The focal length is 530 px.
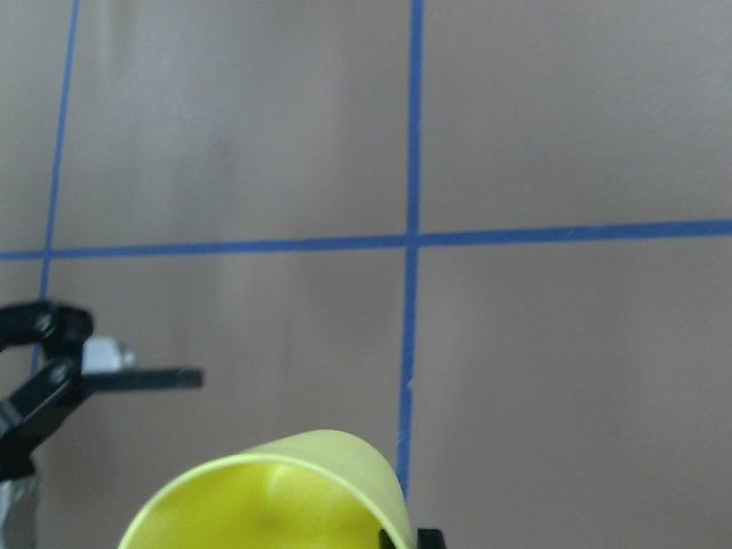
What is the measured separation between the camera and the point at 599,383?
340 millimetres

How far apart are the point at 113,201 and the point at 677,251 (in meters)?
0.485

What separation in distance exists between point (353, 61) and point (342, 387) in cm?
26.7

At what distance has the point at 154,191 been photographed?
50.1cm

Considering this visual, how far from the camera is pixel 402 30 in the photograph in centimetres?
42.7

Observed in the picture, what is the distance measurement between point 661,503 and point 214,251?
380 mm

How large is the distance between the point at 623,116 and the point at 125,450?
1.595 ft

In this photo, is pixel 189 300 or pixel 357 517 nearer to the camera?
pixel 357 517

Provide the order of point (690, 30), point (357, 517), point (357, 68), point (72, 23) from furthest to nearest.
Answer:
point (72, 23)
point (357, 68)
point (690, 30)
point (357, 517)

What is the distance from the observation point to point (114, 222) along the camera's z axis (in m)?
0.514

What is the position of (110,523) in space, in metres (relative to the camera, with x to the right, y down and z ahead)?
(-0.227, 0.223, 0.467)

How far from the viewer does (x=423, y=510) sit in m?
0.368

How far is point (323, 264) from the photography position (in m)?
0.424

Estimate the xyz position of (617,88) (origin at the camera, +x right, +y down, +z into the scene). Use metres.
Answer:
(0.172, -0.126, 0.361)

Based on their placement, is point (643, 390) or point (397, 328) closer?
point (643, 390)

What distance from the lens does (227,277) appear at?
457mm

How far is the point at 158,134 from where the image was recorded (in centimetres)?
50.9

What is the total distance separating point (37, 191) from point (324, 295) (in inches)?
14.32

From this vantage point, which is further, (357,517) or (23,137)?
(23,137)

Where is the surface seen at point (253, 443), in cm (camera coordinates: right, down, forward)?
(-9.1, 13.8, 42.5)

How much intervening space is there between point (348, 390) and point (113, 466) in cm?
24.1

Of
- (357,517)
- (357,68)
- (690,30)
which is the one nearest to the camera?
(357,517)

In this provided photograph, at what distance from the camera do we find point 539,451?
0.347 m
